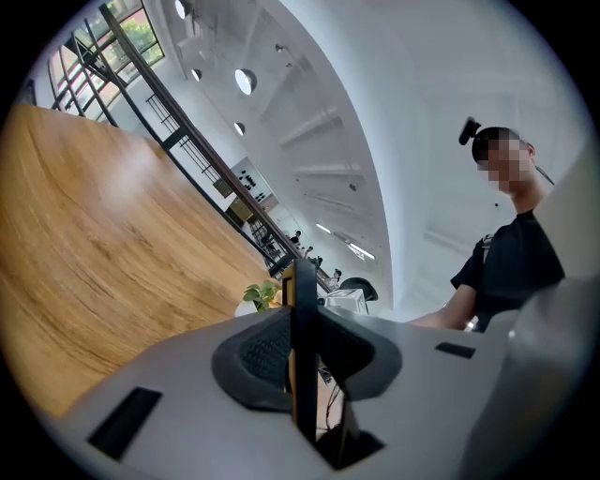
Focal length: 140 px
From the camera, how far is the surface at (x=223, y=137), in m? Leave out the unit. 4.179
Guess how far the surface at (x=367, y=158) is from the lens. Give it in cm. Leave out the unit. 127.3
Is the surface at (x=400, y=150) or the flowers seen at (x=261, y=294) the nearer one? flowers seen at (x=261, y=294)
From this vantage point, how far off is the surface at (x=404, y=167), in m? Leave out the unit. 1.481
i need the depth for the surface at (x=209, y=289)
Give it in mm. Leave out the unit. 293
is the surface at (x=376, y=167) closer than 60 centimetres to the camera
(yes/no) no
